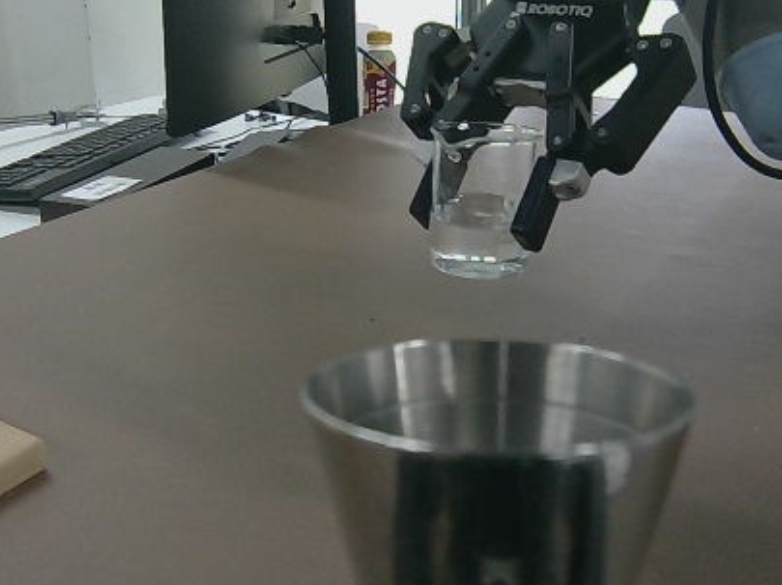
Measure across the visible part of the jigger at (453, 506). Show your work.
Actual size: about 6.0 cm
Opposite edges: (336, 506), (661, 506)
Size in pixels = 661 - 336 = 325 px
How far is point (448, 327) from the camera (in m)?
0.592
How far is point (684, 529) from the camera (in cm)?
40.1
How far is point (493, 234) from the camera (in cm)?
36.1
